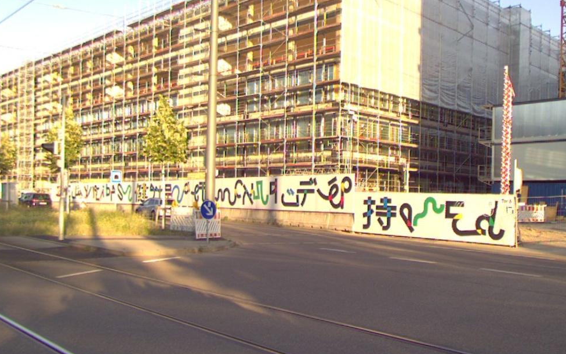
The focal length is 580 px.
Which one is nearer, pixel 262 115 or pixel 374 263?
pixel 374 263

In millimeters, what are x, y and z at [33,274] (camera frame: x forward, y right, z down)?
(10282, -4477, 1695)

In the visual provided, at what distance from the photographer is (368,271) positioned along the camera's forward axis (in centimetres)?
1201

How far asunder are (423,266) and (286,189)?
21554 millimetres

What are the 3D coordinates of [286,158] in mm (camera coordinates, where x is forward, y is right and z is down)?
(49224, 310, -1522)

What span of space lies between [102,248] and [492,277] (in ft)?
30.9

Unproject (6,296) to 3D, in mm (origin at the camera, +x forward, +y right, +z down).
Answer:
(8074, -3912, 1627)

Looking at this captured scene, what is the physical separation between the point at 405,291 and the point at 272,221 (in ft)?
86.2

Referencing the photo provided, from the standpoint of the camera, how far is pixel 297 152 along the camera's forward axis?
48.1m

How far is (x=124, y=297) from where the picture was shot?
8.16 meters

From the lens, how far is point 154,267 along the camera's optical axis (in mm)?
11422

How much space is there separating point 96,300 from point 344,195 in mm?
23526

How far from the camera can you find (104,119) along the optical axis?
7073 centimetres

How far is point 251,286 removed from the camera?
930cm

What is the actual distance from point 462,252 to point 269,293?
37.7ft

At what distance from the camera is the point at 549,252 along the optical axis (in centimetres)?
2046

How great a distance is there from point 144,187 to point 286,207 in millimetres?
21197

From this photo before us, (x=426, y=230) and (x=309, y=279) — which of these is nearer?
(x=309, y=279)

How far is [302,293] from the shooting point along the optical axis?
874 cm

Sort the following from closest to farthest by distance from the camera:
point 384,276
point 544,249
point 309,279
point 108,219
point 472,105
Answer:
point 309,279 < point 384,276 < point 544,249 < point 108,219 < point 472,105

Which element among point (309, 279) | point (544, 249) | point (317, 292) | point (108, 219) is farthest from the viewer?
point (108, 219)

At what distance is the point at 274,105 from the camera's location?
4778 cm

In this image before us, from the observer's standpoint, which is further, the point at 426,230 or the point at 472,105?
the point at 472,105
